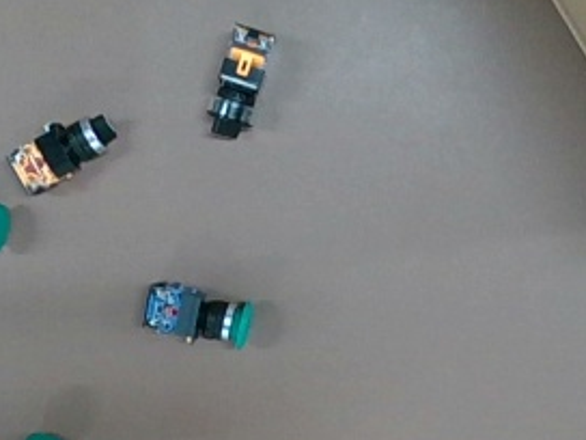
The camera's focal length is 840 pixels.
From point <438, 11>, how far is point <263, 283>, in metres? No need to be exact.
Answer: About 0.24 m.
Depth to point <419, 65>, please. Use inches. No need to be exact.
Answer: About 25 in.
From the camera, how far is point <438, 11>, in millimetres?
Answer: About 627 mm.
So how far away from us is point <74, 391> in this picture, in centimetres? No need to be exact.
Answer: About 65 cm.
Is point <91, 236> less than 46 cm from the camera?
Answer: No.
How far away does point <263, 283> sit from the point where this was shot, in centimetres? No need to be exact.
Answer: About 65 cm.
